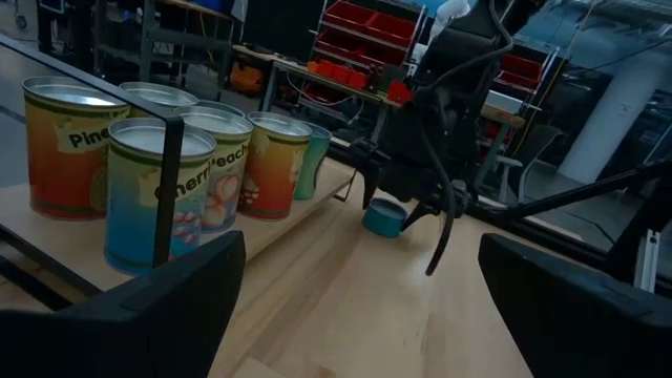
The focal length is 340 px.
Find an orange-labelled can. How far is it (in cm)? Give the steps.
Location: (280, 134)
Edges: (269, 220), (280, 115)
Size in pixels = sqrt((280 - 269)**2 + (220 - 115)**2) = 106 px
Actual size ~ 11.4 cm
Distance = focal length * actual size / size in pixels = 340 * 11.4 / 106 = 36.6 cm
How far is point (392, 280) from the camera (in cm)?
41.0
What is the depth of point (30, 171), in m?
0.263
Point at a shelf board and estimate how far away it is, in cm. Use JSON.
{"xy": [66, 242], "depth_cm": 25.4}
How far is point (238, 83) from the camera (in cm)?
424.6
